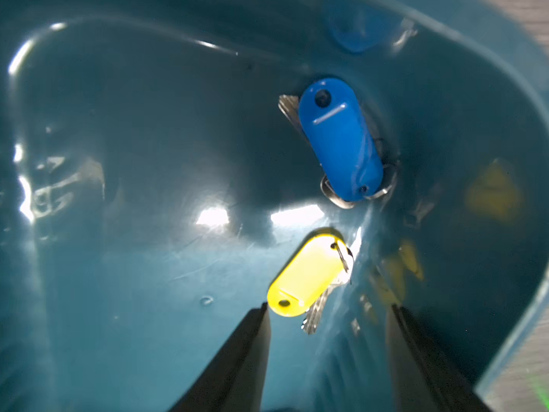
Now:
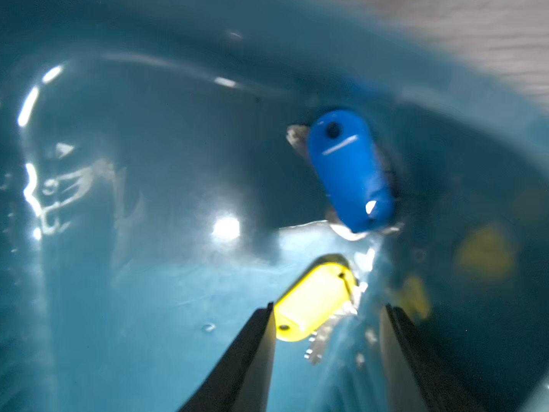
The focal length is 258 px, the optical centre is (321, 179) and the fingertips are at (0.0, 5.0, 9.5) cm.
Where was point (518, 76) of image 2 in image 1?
[533, 25]
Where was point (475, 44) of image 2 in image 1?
out of view
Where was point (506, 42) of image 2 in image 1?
out of view
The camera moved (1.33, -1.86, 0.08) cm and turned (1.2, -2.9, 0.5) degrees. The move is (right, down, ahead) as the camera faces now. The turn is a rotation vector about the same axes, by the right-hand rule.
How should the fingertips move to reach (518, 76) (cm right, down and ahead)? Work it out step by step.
Same point in image 1: (533, 25)
Lens distortion: small
Corrected for the turn = (533, 25) rotated by (-1.2, 2.9, -0.5) degrees = (552, 24)
Shift in y = 24 − 76 = -52 px
Pixels from centre = 24 − 179 = -155 px
Depth = (focal length × move down − pixels from centre × move ahead) ÷ shift = (258 × (-1.86) − (-155) × 0.08) ÷ (-52) = (-479.88 − (-12.4)) ÷ (-52) = -467.48 ÷ (-52) = 9.0 cm
Right of the camera ≈ 6.8 cm
Down from the camera ≈ -3.4 cm
Offset = (right, down, depth) − fingertips = (6.8, -3.4, 9.0) − (0.0, 5.0, 9.5) = (6.8, -8.4, -0.5) cm
Between the fingers? no
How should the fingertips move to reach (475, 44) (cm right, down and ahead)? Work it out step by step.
Same point in image 1: out of view, so can't triangulate
Depth by eye ≈ 9.0 cm
Right of the camera ≈ 5.4 cm
Down from the camera ≈ -4.4 cm
Offset = (right, down, depth) − fingertips = (5.4, -4.4, 9.0) − (0.0, 5.0, 9.5) = (5.4, -9.4, -0.5) cm
Between the fingers? no
